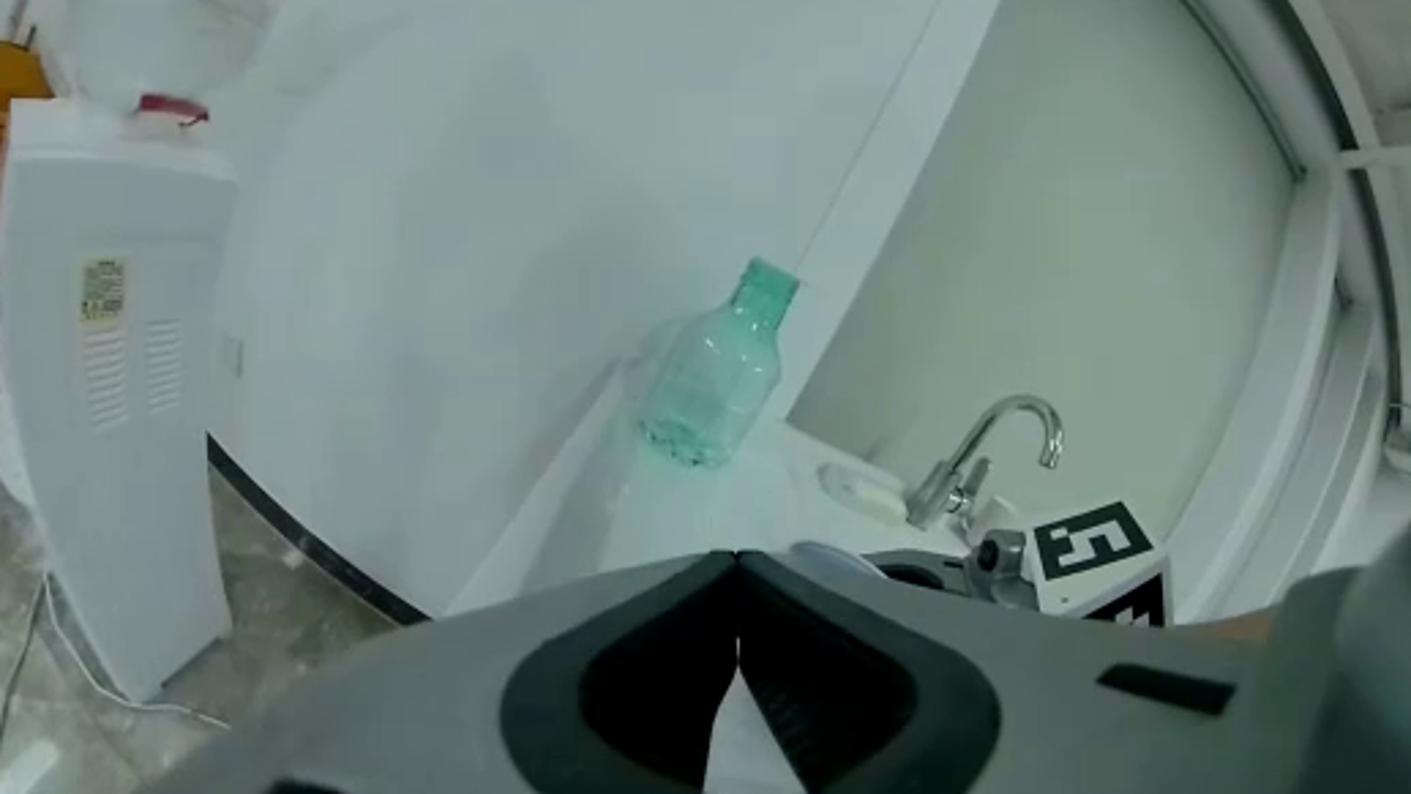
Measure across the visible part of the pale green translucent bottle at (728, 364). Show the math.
Physical span: about 11.9 cm
Edge pixels: (680, 336), (771, 390)
Apparent span = sqrt((771 - 680)^2 + (390 - 336)^2) = 106 px
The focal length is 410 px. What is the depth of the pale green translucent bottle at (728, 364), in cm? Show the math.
Depth = focal length * physical span / apparent span = 410 * 11.9 / 106 = 46.0 cm
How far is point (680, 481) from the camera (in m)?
0.408
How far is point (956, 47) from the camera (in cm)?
52.5
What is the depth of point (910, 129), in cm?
54.6
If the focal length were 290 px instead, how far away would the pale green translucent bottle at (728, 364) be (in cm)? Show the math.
Depth = focal length * physical span / apparent span = 290 * 11.9 / 106 = 32.6 cm
